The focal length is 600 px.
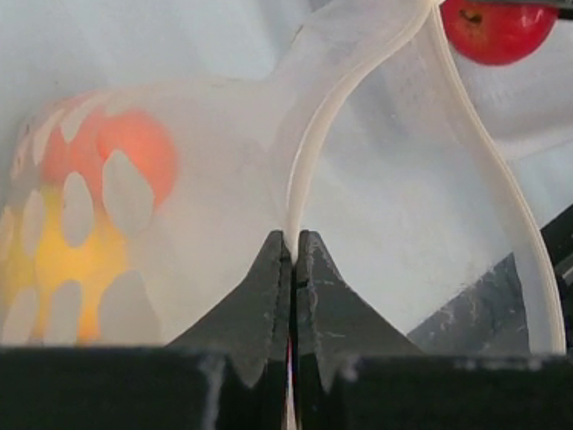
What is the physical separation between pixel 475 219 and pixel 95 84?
0.984 ft

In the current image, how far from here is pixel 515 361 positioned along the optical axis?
0.034 metres

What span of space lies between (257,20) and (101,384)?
0.420m

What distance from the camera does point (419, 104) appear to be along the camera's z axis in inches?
17.20

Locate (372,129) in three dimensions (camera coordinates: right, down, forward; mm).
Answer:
(65, -65, 447)

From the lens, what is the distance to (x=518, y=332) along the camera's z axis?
0.465 m

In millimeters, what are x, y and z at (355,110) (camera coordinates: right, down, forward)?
(52, -78, 444)

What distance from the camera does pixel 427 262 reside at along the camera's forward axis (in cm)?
44.7

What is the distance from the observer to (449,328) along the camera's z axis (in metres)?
0.445

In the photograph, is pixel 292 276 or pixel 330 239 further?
pixel 330 239

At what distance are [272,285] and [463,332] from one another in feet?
1.228

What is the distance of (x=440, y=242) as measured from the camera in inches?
17.92

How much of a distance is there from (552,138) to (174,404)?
0.393 m

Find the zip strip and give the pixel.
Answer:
(323, 112)

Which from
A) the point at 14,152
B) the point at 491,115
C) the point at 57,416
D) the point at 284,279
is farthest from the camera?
the point at 491,115

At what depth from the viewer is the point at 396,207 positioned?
0.444m

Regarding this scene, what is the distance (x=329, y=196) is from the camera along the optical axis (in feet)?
1.390
